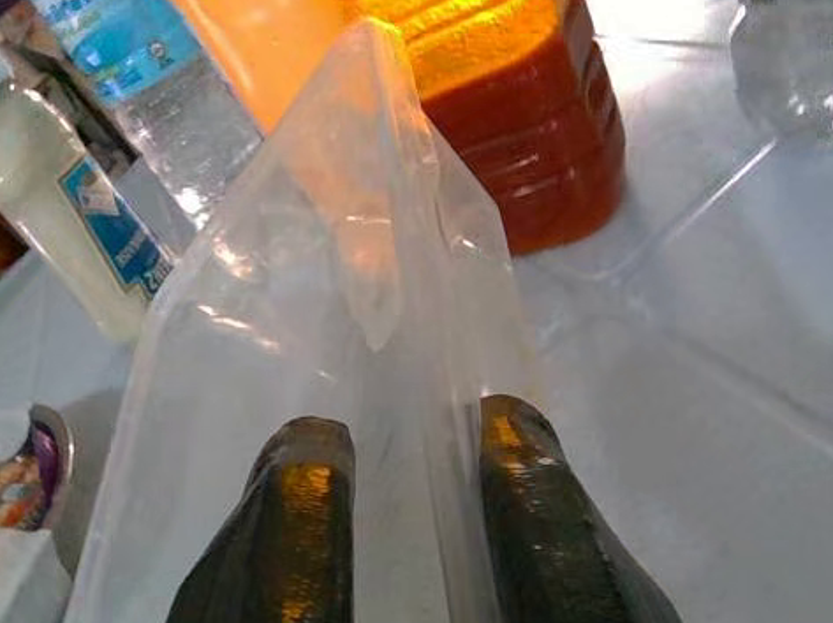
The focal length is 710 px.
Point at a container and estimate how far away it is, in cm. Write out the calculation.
Position in the image: (23, 161)
Endpoints: (7, 219), (86, 154)
Size in the image = √((86 - 7)² + (219 - 154)²) = 102 px
Real size ≈ 4.2 cm
Depth = focal length × real size / size in the image = 710 × 4.2 / 102 = 29.2 cm
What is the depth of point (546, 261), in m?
0.229
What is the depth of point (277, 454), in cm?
8.0
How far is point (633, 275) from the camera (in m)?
0.205
